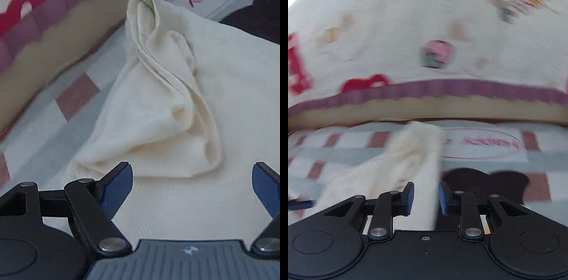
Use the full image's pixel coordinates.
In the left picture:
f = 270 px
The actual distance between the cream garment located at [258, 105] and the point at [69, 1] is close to 344 millimetres.
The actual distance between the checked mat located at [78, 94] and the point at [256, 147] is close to 281 millimetres.
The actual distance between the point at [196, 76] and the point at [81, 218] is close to 253 millimetres.
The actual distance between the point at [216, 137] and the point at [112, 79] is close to 201 millimetres.
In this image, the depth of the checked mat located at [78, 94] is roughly 409 millimetres.
